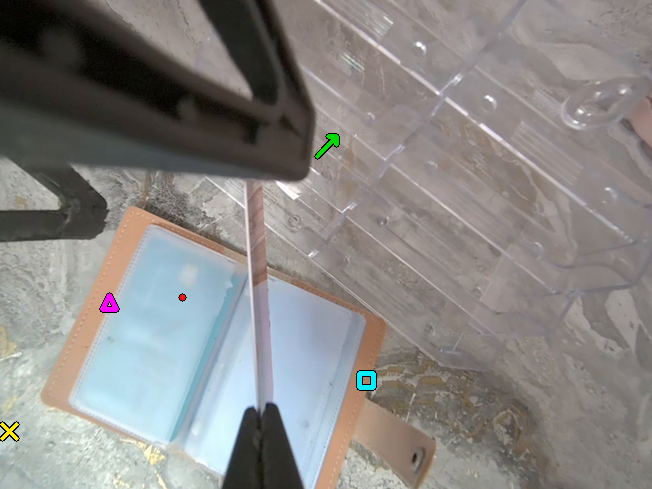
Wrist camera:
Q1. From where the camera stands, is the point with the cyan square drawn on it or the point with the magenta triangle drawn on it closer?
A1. the point with the magenta triangle drawn on it

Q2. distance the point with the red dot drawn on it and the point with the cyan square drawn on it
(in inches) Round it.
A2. around 4 inches

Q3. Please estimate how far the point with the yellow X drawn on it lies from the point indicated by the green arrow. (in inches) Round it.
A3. around 9 inches

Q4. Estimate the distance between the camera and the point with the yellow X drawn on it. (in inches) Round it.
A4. around 6 inches

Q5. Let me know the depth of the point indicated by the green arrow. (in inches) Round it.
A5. around 8 inches

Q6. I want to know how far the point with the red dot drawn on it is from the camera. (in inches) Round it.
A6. around 7 inches

